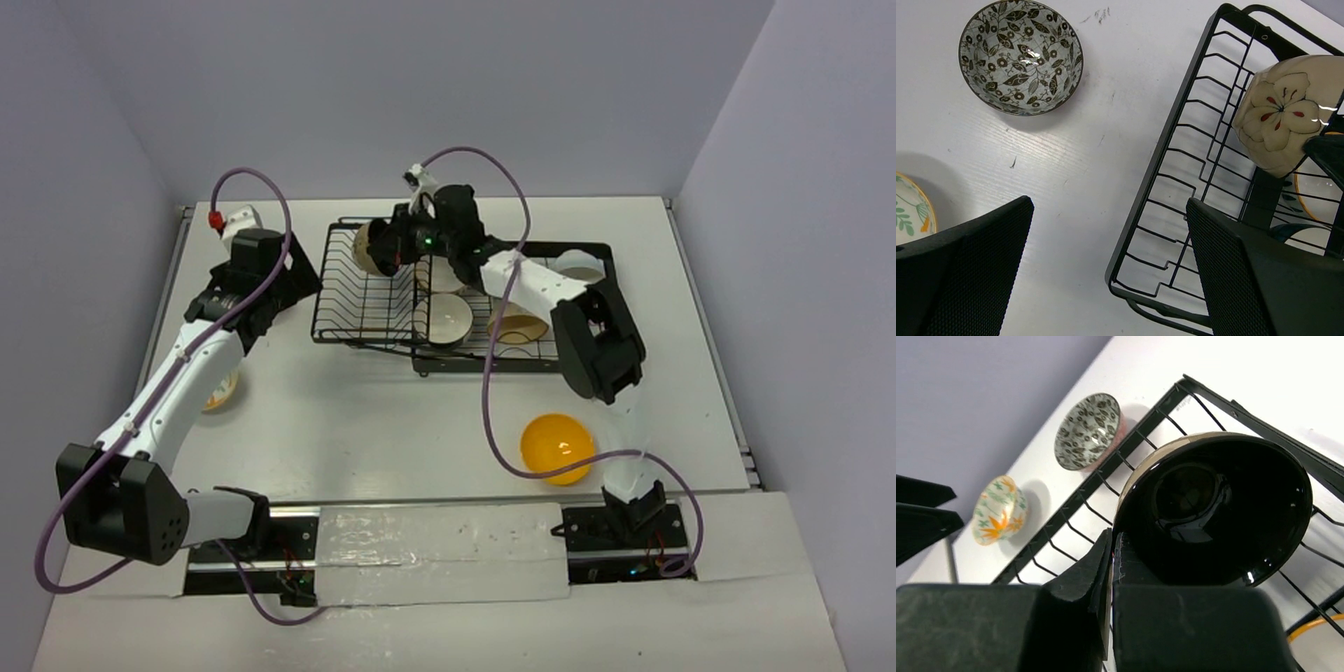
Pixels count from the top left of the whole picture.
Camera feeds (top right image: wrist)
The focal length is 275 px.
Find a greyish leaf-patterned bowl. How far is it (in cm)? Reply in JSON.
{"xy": [1021, 56], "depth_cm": 31.1}
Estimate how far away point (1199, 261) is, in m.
0.126
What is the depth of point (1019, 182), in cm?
31.7
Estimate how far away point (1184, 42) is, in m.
0.368
